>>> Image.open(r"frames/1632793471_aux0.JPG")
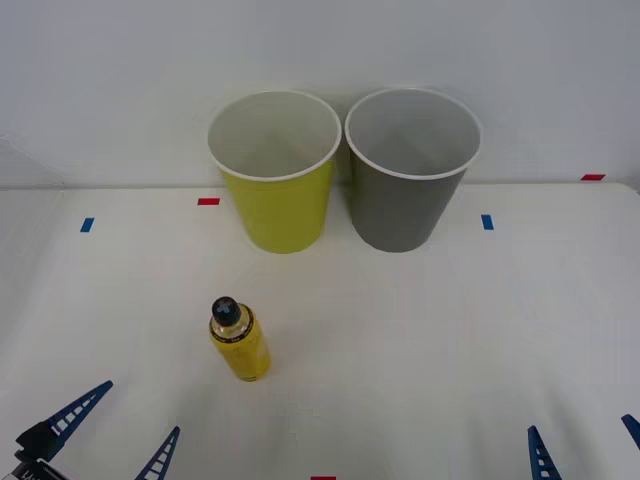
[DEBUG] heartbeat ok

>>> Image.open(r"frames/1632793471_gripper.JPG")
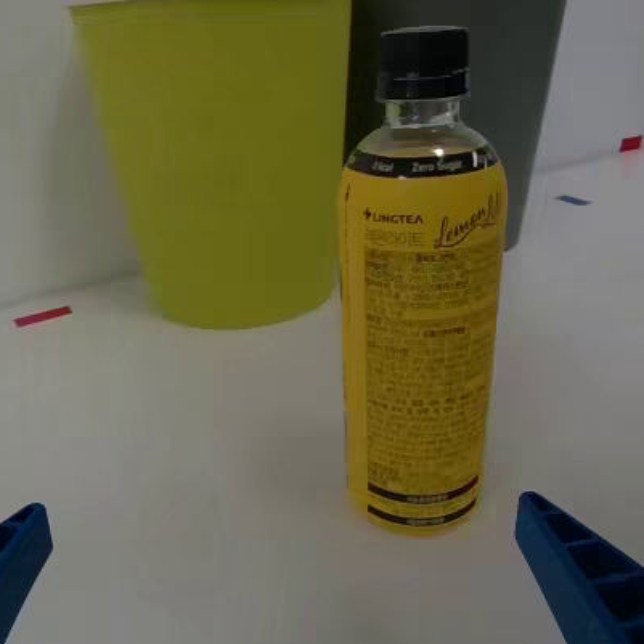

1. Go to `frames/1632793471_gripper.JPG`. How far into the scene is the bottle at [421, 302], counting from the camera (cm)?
It's about 22.9 centimeters away.
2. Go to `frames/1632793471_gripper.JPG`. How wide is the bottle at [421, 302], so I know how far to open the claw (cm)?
Probably around 6.0 centimeters.
